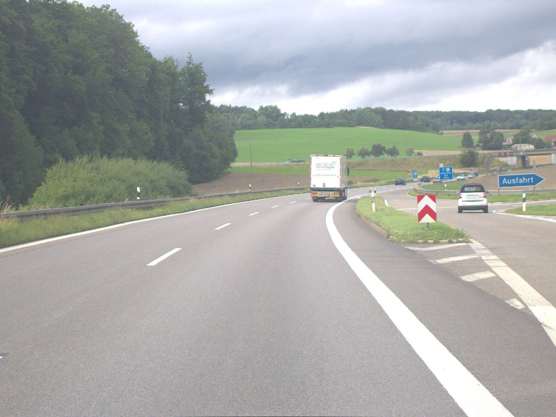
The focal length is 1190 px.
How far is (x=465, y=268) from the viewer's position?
2176 cm

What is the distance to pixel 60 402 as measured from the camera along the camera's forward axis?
8.49 m

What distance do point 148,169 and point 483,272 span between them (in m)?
45.0

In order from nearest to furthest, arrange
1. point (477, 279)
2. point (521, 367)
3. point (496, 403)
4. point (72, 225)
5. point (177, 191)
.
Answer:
point (496, 403) → point (521, 367) → point (477, 279) → point (72, 225) → point (177, 191)

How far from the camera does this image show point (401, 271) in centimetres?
2101

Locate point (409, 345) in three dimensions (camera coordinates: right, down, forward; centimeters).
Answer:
(125, 129, 1129)

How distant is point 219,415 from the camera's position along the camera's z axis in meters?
7.93

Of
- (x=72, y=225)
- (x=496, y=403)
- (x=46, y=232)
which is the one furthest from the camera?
(x=72, y=225)

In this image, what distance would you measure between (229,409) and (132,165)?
181 feet

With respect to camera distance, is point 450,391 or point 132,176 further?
point 132,176

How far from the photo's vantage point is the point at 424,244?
30.2 metres

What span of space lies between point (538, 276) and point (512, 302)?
4017mm

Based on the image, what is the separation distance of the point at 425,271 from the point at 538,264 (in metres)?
2.65

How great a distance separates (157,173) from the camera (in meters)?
66.8

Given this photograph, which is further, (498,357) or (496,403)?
(498,357)

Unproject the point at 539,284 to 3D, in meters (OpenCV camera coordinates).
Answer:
(3.94, 1.14, 17.97)

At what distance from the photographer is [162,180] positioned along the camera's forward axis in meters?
66.2

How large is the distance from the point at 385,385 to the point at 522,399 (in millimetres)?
1104

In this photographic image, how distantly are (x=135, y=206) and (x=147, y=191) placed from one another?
667 centimetres

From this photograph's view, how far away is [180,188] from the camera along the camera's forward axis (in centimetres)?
7137

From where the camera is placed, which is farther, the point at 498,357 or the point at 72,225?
the point at 72,225

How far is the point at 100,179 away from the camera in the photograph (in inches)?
2232

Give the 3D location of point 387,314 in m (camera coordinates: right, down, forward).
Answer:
(1.31, 1.26, 14.27)
